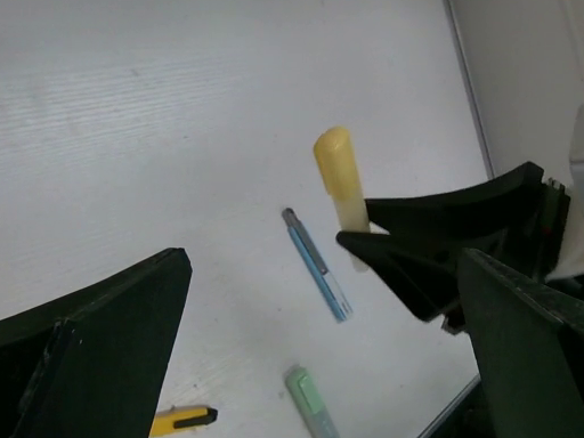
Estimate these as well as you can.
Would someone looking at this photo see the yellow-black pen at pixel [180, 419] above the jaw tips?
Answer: no
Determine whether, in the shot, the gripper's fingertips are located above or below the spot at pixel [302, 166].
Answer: below
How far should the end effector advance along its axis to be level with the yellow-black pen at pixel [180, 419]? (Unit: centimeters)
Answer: ~1.4 cm
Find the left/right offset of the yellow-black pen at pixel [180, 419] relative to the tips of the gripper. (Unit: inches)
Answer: 4.9 in left
